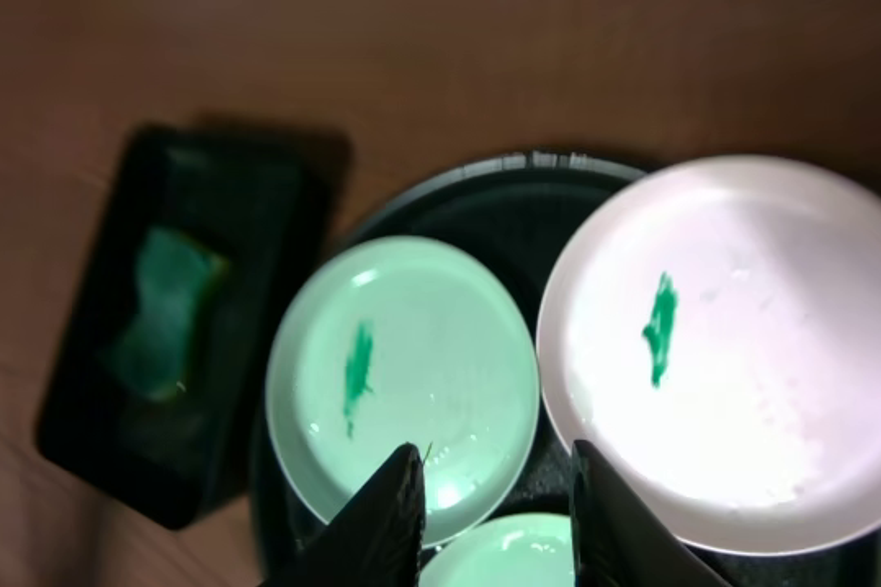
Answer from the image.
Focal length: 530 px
Question: What's the horizontal offset of the round tray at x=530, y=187 from the tool tip in this view (inches)?
Answer: Right: 1.0 inches.

Question: If we only count the gripper's forward direction, how far is the white plate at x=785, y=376 from the fingertips (inches)?
Answer: Around 5.7 inches.

Question: Given the gripper's current pointing direction, how far ahead of the fingertips is the round tray (inches)?
Answer: Around 9.9 inches.

Question: Work out how far left or right the white plate is from the claw. Give it in inches.
Answer: Right: 5.7 inches.

